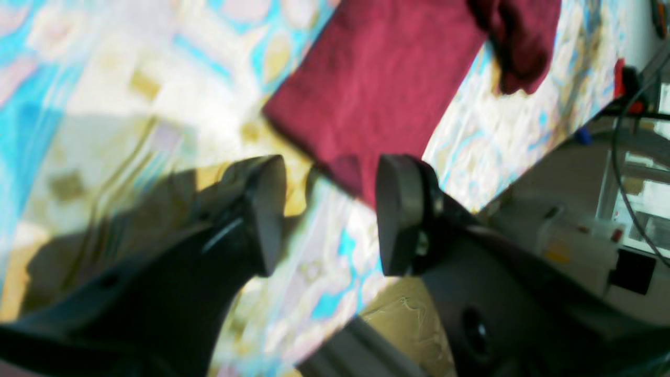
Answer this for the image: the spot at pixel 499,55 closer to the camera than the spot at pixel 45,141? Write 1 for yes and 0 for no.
0
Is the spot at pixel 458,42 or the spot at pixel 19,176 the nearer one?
the spot at pixel 19,176
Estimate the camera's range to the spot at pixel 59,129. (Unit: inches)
2.9in
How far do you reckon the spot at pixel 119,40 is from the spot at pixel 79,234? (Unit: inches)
2.2in
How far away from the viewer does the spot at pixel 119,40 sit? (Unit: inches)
3.0in
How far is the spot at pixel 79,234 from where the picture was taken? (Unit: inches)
3.2in
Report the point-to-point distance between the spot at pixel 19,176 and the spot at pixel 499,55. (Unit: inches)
9.6in
